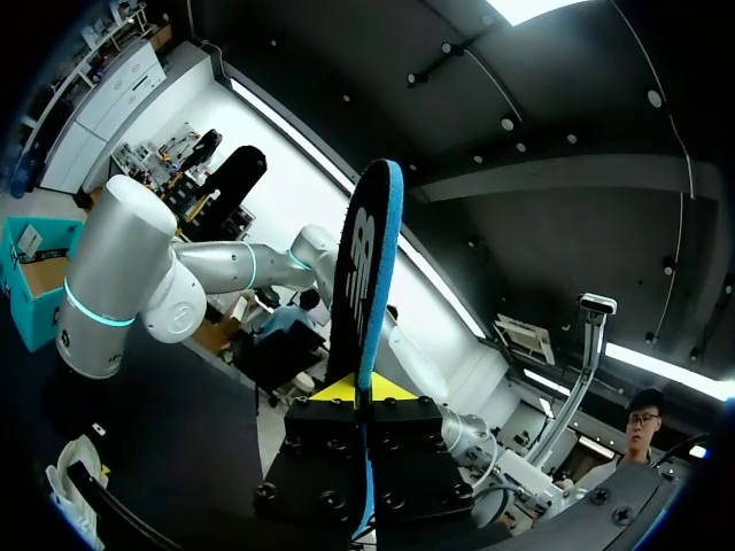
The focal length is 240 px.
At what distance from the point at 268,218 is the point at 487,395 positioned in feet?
16.19

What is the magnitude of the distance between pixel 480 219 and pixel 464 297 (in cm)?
137.3

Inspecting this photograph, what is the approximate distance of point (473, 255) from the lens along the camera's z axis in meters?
3.65

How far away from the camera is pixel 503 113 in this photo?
1.44m

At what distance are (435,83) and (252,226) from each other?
264.3 centimetres

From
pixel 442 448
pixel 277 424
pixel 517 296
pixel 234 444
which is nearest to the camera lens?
pixel 442 448

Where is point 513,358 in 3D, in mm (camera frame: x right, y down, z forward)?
(2978, 1557, 4050)

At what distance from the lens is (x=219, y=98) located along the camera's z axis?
2.25 meters

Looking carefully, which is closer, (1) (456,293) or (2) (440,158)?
(2) (440,158)

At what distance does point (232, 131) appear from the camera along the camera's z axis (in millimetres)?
2450

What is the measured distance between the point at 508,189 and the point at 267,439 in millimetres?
3131

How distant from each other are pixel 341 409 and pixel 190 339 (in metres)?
1.05

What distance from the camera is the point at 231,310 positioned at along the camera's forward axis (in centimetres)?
245.4

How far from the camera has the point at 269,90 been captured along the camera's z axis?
222.0 cm

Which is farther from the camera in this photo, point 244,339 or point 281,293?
point 281,293

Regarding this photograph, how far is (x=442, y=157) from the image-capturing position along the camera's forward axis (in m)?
2.49

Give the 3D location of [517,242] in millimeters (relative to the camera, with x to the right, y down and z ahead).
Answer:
(1970, -501, 2688)

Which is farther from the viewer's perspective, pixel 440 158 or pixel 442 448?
pixel 440 158

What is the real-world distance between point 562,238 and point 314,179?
10.356 feet

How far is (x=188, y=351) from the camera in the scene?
0.73 metres

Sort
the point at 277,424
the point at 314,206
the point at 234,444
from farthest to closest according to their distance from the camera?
the point at 314,206, the point at 277,424, the point at 234,444

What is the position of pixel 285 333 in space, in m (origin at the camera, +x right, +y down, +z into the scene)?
(-0.600, 0.390, 1.717)

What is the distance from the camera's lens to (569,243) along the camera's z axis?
6.338 ft
